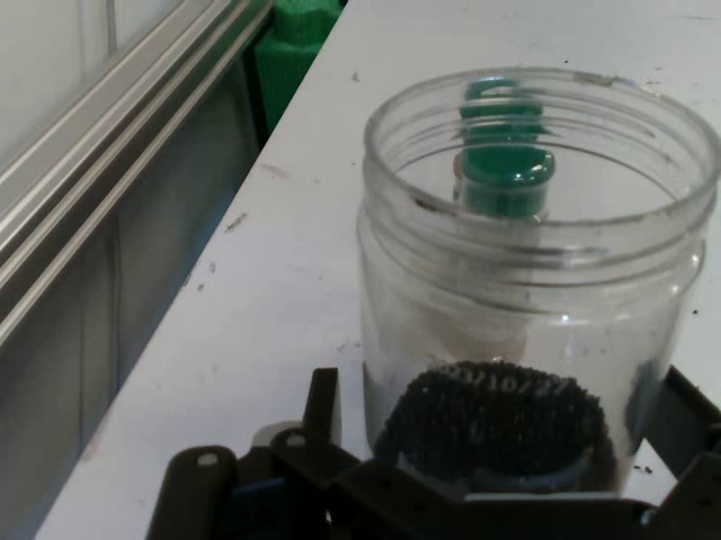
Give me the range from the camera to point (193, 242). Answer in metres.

roughly 0.827m

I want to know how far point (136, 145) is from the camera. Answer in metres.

roughly 0.535m

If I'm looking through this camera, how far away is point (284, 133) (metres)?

roughly 0.467m

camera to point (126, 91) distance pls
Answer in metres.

roughly 0.548m

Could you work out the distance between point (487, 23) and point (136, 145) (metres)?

roughly 0.303m

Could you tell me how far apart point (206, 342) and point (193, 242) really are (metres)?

roughly 0.512m

